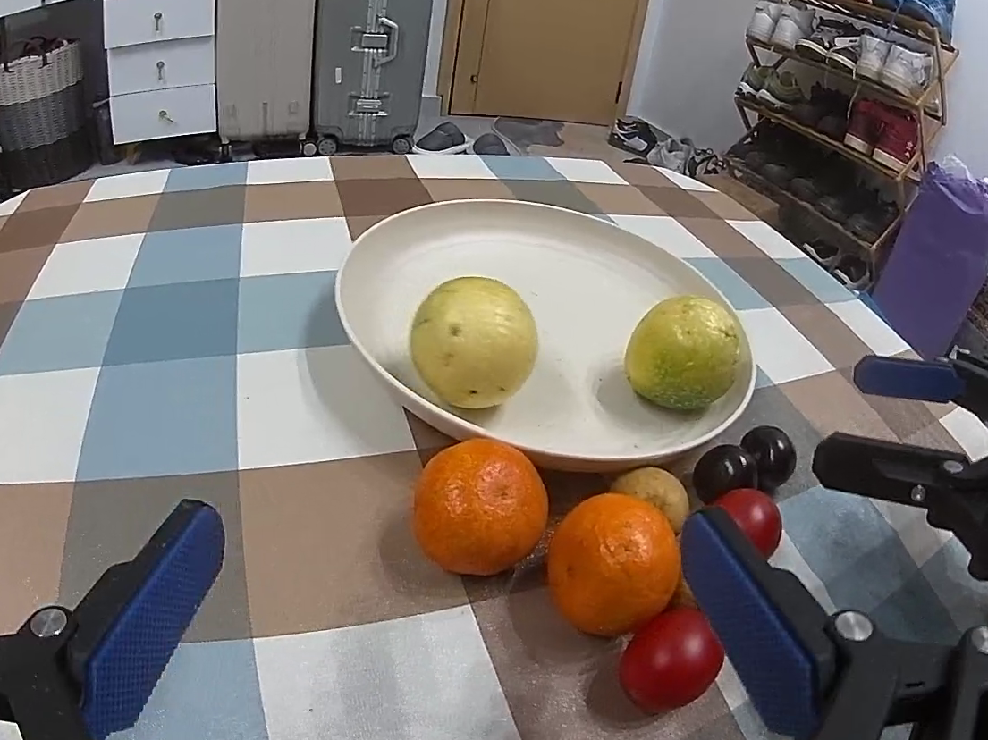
> Does the orange seen at (478, 506) have a width below 20 mm?
A) Yes B) No
B)
> Which way, up or down in the image, would the white plate seen at (588, 276) have to slide to end up at the orange seen at (478, 506)?
A) up B) down
B)
> Moving the orange seen at (478, 506) so it sits at the white plate seen at (588, 276): farther from the camera, or closer to the camera?
A) farther B) closer
A)
